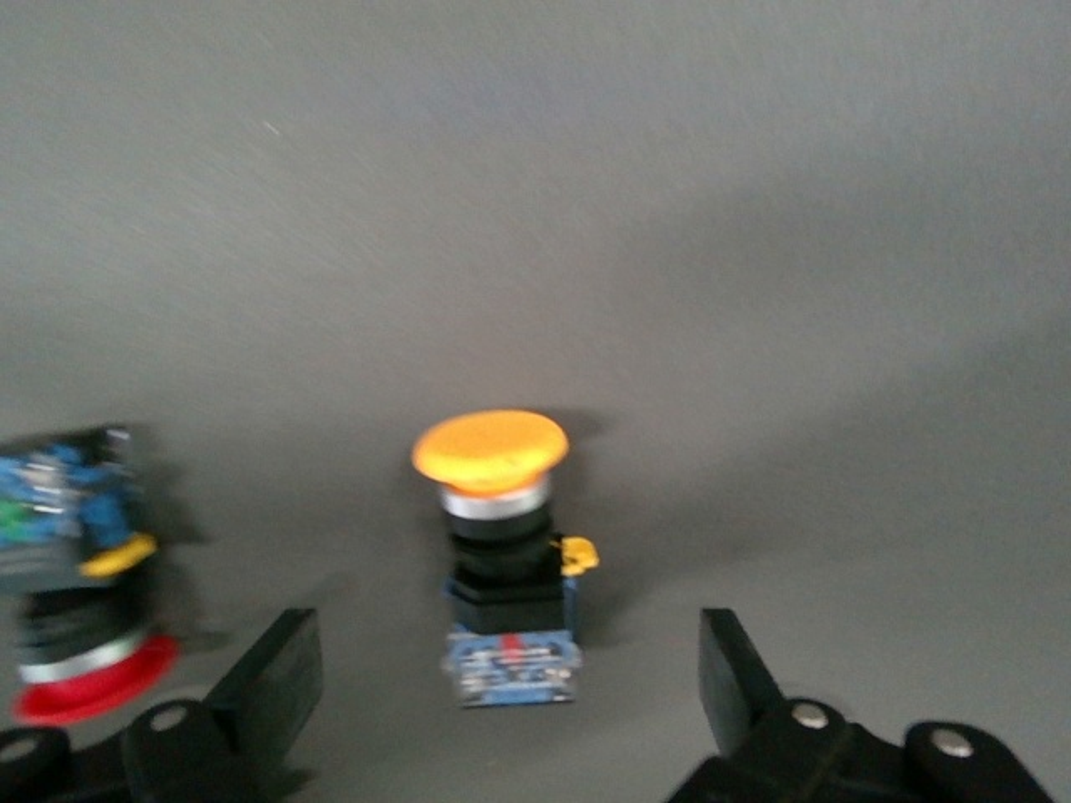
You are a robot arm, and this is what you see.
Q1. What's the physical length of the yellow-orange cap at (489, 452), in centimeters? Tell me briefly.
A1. Best guess, 3.9 centimeters.

